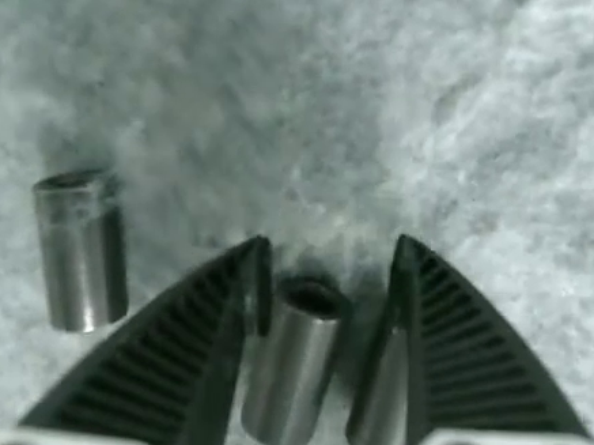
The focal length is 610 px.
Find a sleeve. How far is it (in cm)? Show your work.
Position in the image: (294, 365)
Opposite edges: (256, 347), (331, 375)
Apparent size = √((331 - 256)² + (375 - 347)²) = 80 px
True size ≈ 1.8 cm
Distance from the camera = focal length × true size / apparent size = 610 × 1.8 / 80 = 13.7 cm
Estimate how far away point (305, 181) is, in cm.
13.9
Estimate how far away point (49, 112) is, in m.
0.146
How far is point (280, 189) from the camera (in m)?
0.141
